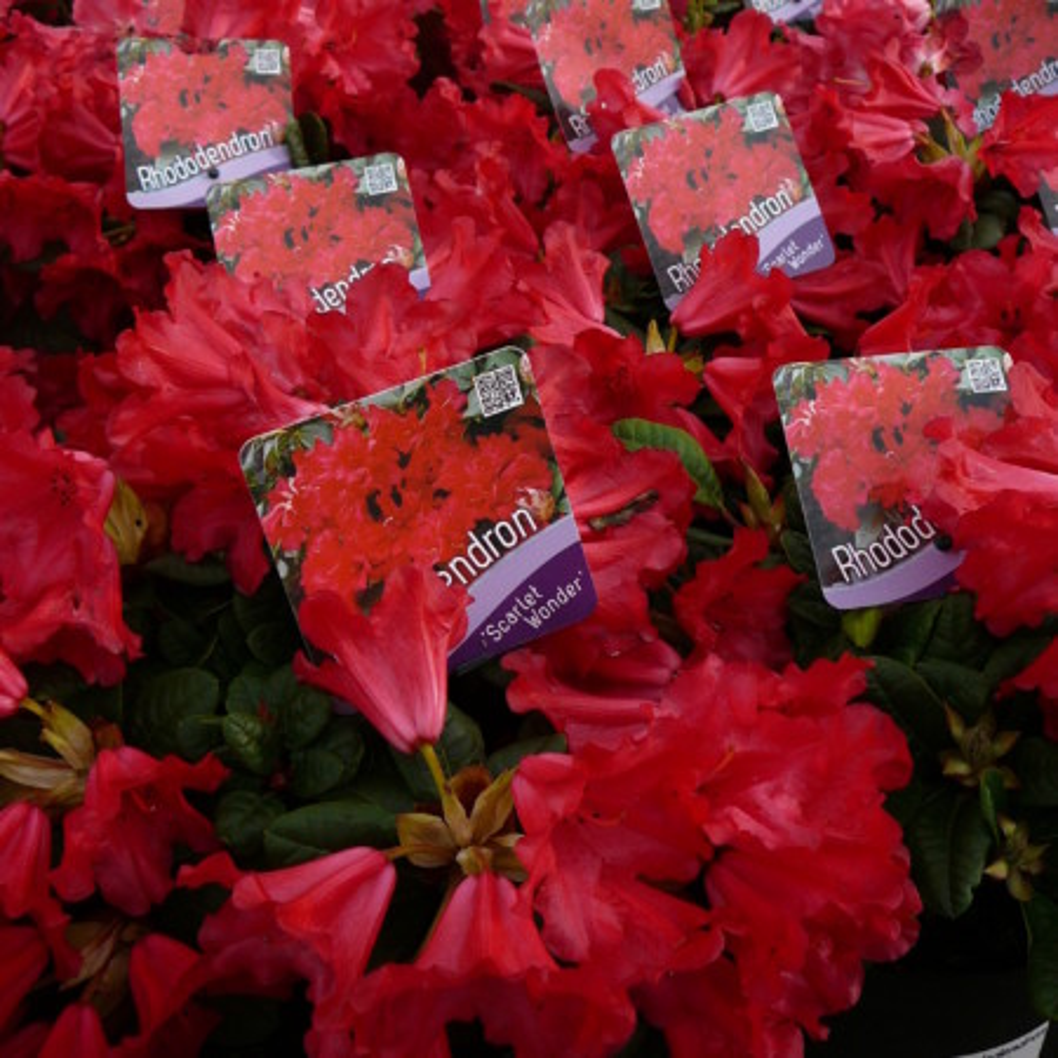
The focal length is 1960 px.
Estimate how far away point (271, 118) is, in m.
0.71
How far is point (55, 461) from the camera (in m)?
0.51
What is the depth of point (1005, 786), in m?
0.51
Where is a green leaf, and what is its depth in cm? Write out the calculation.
Pixel: (327, 831)
Edges: (264, 842), (393, 819)
Size in the image = sqrt((393 - 264)^2 + (842 - 819)^2) = 131 px
Real size ≈ 3.2 cm
Distance from the camera = focal length * real size / size in the image = 1960 * 3.2 / 131 = 47.9 cm
